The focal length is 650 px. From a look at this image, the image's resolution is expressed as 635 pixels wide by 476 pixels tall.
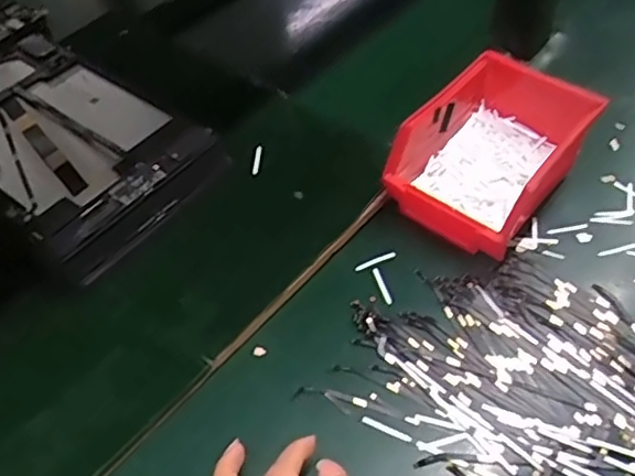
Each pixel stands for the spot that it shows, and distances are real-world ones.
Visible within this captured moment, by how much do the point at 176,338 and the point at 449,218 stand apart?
0.696ft

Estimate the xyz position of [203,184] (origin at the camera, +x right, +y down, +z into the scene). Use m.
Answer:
(-0.091, -0.042, 0.519)

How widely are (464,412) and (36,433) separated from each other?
272 millimetres

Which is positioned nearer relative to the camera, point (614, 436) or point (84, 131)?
point (614, 436)

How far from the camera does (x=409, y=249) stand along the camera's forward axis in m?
0.49

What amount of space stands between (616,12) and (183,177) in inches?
19.22

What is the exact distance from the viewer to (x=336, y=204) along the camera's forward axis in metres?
0.52

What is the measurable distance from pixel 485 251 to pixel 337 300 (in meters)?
0.11

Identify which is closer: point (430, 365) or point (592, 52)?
point (430, 365)

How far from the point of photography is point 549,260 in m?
0.48

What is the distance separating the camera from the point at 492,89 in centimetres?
53.5

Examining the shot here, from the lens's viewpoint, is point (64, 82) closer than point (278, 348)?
No

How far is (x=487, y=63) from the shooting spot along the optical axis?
52.1cm

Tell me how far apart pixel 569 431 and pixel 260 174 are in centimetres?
30.2

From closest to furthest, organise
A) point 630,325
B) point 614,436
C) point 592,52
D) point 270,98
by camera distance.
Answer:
point 614,436
point 630,325
point 270,98
point 592,52

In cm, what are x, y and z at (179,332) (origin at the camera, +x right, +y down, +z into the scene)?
(-9.8, 6.7, 46.2)

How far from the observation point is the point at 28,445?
416 millimetres

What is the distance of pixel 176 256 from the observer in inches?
19.37

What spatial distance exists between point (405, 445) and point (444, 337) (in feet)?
0.26

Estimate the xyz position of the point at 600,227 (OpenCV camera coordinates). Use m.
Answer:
(0.215, -0.008, 0.490)

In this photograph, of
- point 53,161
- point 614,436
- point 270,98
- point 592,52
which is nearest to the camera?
point 614,436

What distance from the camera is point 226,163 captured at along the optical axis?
1.767 ft

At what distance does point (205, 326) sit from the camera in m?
0.47
